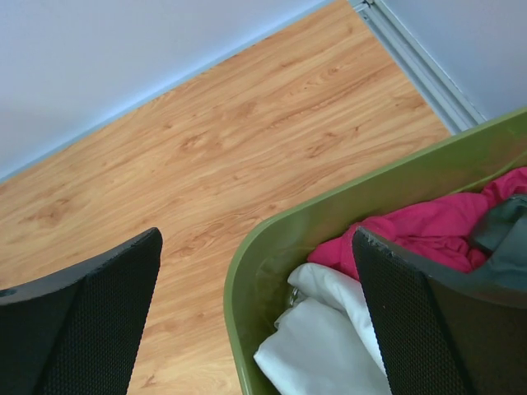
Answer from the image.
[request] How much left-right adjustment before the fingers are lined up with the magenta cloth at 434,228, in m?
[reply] 0.18 metres right
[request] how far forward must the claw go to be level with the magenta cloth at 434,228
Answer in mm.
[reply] Approx. 106 millimetres
